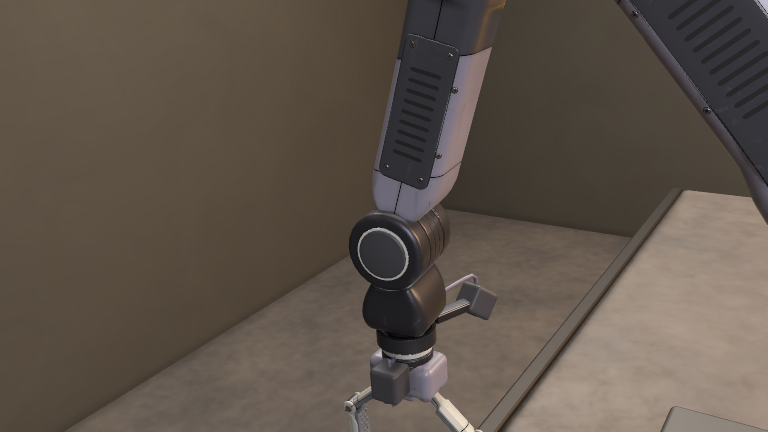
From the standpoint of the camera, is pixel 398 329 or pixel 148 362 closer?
pixel 398 329

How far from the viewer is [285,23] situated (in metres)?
2.705

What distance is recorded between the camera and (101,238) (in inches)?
85.03

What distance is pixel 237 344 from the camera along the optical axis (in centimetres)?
257.6

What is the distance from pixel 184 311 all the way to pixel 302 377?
48.7 centimetres

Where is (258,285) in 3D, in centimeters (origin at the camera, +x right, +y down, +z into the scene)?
(-48.8, 27.0, 278.8)

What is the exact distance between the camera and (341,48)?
3016mm

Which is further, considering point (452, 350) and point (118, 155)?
point (452, 350)

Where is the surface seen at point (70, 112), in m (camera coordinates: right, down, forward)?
(-0.881, -0.291, 2.016)

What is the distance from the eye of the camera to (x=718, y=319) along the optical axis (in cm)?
111.9

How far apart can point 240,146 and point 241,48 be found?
1.136 feet

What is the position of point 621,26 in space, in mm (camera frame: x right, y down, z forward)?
(998, -797, 3017)

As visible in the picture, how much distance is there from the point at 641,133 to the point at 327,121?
1.358 m

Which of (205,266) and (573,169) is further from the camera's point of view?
(573,169)

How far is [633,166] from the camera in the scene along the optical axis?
10.426 ft

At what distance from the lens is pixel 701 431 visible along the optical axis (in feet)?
2.623

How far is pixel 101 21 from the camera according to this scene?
2.056 meters

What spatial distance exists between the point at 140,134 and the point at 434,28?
1.964 metres

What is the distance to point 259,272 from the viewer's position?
9.128ft

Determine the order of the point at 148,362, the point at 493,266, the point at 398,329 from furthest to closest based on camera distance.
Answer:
the point at 493,266 → the point at 148,362 → the point at 398,329

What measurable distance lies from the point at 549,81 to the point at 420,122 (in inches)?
116.33

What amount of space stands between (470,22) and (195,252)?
219.7cm

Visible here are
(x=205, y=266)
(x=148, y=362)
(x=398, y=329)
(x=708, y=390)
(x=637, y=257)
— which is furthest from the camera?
(x=205, y=266)
